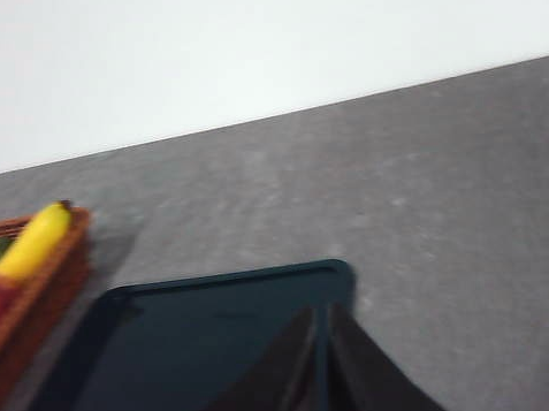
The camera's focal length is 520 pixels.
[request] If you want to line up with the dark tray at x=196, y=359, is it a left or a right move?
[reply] left
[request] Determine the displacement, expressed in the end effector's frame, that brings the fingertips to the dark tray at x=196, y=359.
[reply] left 99 mm; down 203 mm; forward 240 mm
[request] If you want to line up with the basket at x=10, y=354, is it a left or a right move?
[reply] left
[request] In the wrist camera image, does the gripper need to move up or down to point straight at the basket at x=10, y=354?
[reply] down
